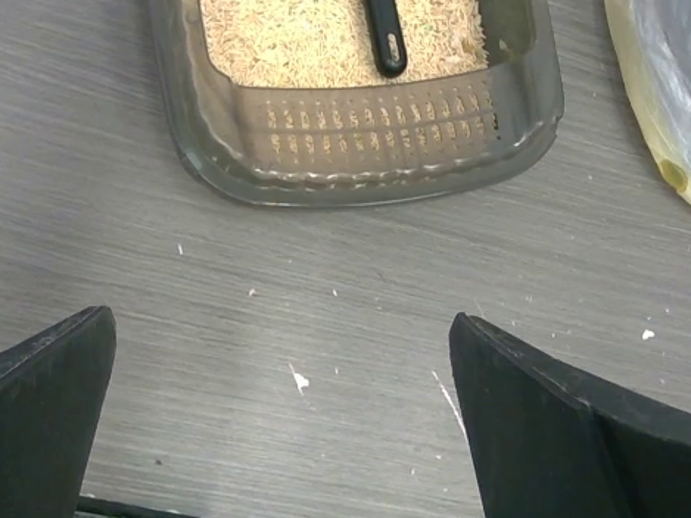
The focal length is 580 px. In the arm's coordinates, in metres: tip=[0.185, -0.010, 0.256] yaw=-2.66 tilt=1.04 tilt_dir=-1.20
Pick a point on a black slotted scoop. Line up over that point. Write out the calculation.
Black slotted scoop: at (385, 25)
Spot straight below the gripper: (216, 334)
Gap right in the image ≈ 0.106 m
Gap up in the image ≈ 0.211 m
Image right, in the arm's axes = (cos(yaw), sin(yaw)) = (cos(-2.66), sin(-2.66)) = (-0.886, -0.463)
Image up, in the arm's axes = (-sin(yaw), cos(yaw)) = (0.463, -0.886)
Move = gap right × image right + gap up × image up = 0.106 × (-0.886, -0.463) + 0.211 × (0.463, -0.886) = (0.004, -0.236) m
Target = tip + move = (0.185, -0.010) + (0.004, -0.236) = (0.189, -0.246) m
Length of the move = √(0.004² + (-0.236)²) = 0.236 m
Lined up before the move (within 0.02 m)? 0.236 ≥ 0.02, so no
